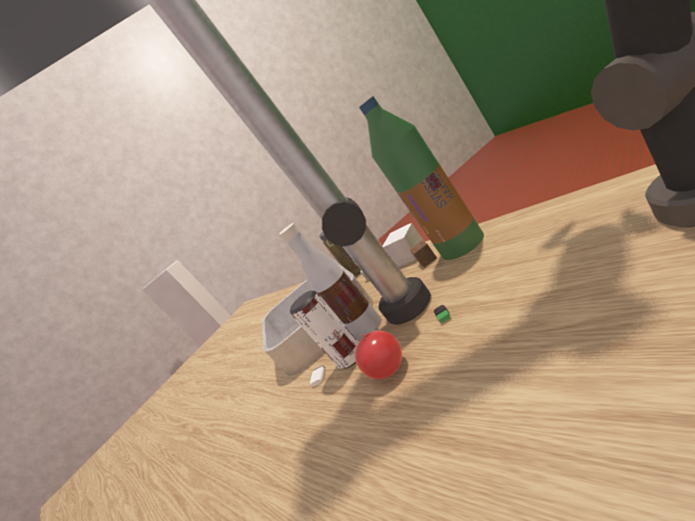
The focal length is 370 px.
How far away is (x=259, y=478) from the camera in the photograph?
1.677ft

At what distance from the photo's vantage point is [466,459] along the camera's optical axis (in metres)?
0.336

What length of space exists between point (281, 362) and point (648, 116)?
63.2 centimetres

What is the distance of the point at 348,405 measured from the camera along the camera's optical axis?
0.517 metres

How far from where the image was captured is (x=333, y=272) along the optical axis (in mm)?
608

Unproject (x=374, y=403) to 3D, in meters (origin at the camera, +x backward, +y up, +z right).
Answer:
(-0.484, -0.188, 0.036)

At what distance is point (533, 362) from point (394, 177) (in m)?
0.366

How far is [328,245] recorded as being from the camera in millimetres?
906

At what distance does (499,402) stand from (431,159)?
399 millimetres

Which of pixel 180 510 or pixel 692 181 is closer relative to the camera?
pixel 692 181

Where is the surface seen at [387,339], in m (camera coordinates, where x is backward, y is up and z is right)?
(-0.494, -0.107, 0.054)

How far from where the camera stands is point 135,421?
115.1 centimetres

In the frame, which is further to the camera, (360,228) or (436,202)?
(436,202)

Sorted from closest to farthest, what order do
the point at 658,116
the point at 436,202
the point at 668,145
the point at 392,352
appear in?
the point at 658,116
the point at 668,145
the point at 392,352
the point at 436,202

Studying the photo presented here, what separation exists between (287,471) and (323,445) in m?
0.059

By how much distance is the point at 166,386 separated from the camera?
1.261 meters

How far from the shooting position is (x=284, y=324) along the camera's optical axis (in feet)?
3.033
